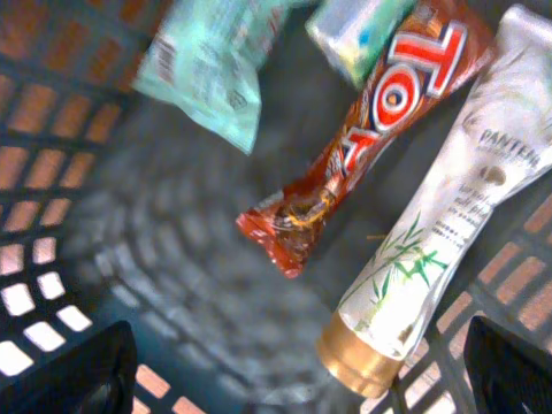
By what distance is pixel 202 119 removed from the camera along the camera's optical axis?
0.214m

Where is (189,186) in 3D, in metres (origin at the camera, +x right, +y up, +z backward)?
(-0.056, 0.013, -0.249)

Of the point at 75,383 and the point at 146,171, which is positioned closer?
the point at 75,383

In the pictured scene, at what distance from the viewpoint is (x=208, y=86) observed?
195 millimetres

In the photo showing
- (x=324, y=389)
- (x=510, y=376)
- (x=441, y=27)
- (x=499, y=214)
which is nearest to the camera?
(x=510, y=376)

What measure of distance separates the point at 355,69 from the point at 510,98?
0.074m

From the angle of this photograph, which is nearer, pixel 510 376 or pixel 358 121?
pixel 510 376

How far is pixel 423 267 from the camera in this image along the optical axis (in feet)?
0.559

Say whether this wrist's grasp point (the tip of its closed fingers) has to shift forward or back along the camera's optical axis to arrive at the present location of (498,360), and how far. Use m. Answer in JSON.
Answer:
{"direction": "back", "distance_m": 0.022}

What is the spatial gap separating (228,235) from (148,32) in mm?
126

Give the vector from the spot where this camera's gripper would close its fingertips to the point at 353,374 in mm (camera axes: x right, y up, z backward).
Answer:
(34, -52, -93)

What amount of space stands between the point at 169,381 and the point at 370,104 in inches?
8.73

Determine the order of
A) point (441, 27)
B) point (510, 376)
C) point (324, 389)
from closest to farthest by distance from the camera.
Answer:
point (510, 376)
point (441, 27)
point (324, 389)

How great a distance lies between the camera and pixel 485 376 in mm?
78

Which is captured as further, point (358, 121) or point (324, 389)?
point (324, 389)

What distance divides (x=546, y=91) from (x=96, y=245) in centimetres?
28.6

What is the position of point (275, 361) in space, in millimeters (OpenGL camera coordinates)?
(0, -105, -253)

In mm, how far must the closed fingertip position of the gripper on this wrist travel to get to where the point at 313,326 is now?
155

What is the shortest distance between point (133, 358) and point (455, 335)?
14.7 cm

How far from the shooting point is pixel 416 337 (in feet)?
0.590

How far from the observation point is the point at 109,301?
0.273 m

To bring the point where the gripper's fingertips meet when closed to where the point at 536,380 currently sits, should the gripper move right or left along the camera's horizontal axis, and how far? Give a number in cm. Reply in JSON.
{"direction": "right", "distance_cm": 4.0}

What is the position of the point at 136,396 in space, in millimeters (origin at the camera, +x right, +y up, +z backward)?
(-88, -120, -242)

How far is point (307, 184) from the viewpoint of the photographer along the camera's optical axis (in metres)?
0.213

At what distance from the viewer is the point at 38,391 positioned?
0.222 feet

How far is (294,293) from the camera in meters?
0.242

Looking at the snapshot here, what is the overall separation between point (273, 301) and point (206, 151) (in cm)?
10.7
